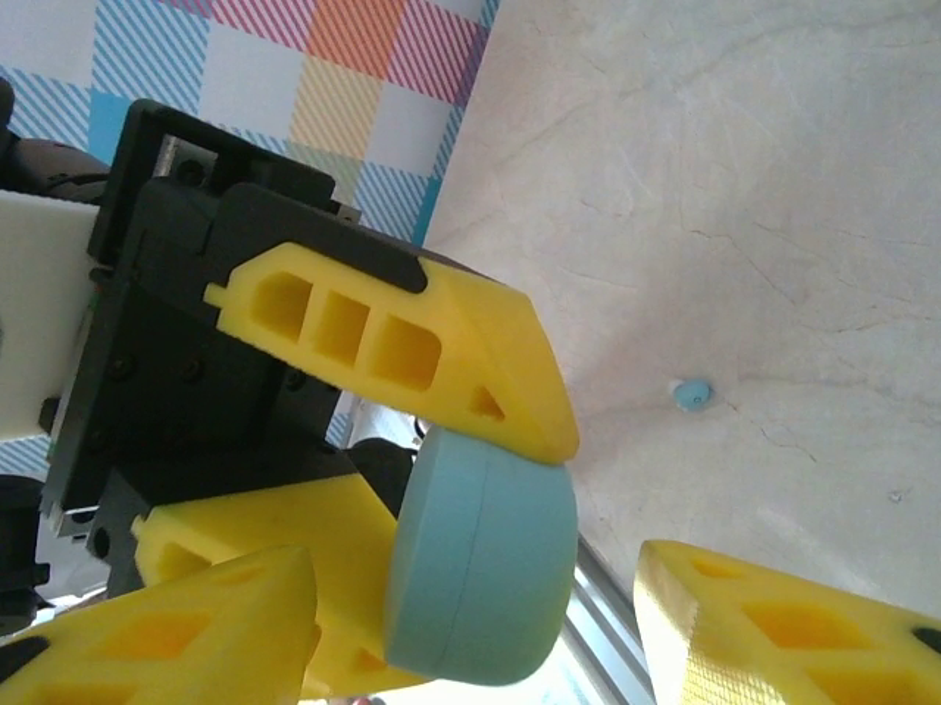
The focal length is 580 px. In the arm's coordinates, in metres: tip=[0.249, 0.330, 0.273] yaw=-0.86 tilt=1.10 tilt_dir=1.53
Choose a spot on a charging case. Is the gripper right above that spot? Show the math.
Charging case: pixel (478, 558)
Going straight down, the gripper lands at: (472, 572)
Offset right in the image ≈ 0.012 m
Offset up in the image ≈ 0.004 m
Image right, in the arm's axes = (cos(yaw), sin(yaw)) = (cos(-0.86), sin(-0.86)) = (0.652, -0.758)
Image up, in the arm's axes = (-sin(yaw), cos(yaw)) = (0.758, 0.652)
Move = offset right × image right + offset up × image up = 0.012 × (0.652, -0.758) + 0.004 × (0.758, 0.652) = (0.011, -0.006) m
Target = tip + move = (0.249, 0.330) + (0.011, -0.006) = (0.260, 0.324) m
Distance to move = √(0.011² + (-0.006)²) = 0.013 m
Lined up (within 0.02 m)? 0.013 < 0.02, so yes
